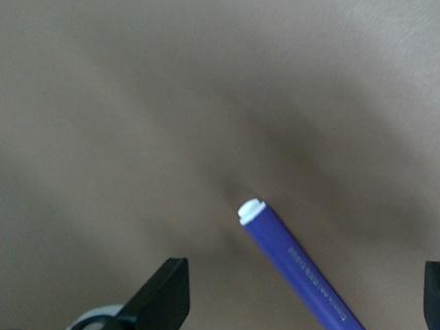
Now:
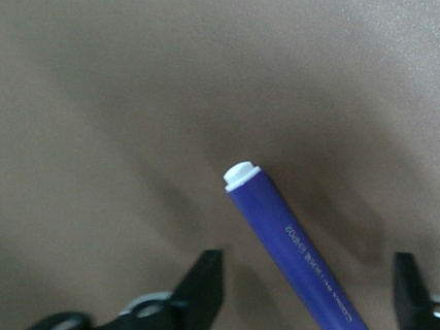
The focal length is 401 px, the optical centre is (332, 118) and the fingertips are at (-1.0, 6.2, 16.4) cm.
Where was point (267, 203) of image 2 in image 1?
[273, 233]
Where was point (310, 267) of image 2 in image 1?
[308, 279]
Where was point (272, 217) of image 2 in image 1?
[277, 242]
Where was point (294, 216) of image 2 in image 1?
[296, 240]
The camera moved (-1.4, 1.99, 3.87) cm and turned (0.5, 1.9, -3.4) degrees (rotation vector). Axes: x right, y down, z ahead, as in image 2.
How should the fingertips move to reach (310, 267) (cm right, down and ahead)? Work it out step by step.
Match in image 1: (308, 279)
Lens distortion: small
With the camera's turn undone = (308, 279) rotated by (-0.5, -1.9, 3.4) degrees = (285, 281)
Disparity in x = 285 - 310 = -25 px
Pixels from centre = 285 - 332 = -47 px
Depth = (focal length × move right - pixels from centre × move ahead) / disparity = (401 × (-1.4) - (-47) × 3.87) / (-25) = (-561.4 - (-181.89)) / (-25) = -379.51 / (-25) = 15.2 cm
Right of the camera = (x - centre x) × depth / focal length = (310 - 332) × 15.2 / 401 = -0.8 cm
Down from the camera = (y - centre y) × depth / focal length = (267 - 118) × 15.2 / 401 = 5.6 cm
From the fingertips = (right, down, depth) - fingertips = (-0.8, 5.6, 15.2) - (-1.0, 6.2, 16.4) = (0.2, -0.6, -1.2) cm
Between the fingers? yes
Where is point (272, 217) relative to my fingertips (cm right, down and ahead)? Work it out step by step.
Match in image 1: (277, 242)
Lens distortion: small, but there's too little parallax to triangulate reliably
Estimated depth ≈ 14.5 cm
Right of the camera = (x - centre x) × depth / focal length = (272 - 332) × 14.5 / 401 = -2.2 cm
Down from the camera = (y - centre y) × depth / focal length = (217 - 118) × 14.5 / 401 = 3.6 cm
From the fingertips = (right, down, depth) - fingertips = (-2.2, 3.6, 14.5) - (-1.0, 6.2, 16.4) = (-1.2, -2.6, -1.9) cm
Between the fingers? no
